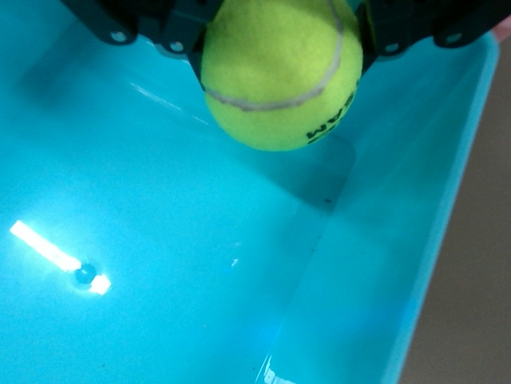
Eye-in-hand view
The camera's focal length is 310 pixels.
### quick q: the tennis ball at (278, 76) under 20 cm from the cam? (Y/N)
Y.

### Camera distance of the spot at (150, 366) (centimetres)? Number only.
13.6

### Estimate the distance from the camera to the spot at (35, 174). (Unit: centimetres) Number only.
15.4

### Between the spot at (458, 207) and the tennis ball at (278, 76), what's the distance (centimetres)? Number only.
13.3

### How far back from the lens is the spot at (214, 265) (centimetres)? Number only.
14.9

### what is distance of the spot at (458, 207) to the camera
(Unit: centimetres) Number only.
16.9

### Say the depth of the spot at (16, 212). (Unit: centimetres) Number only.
14.8

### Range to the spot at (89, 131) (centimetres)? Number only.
16.2

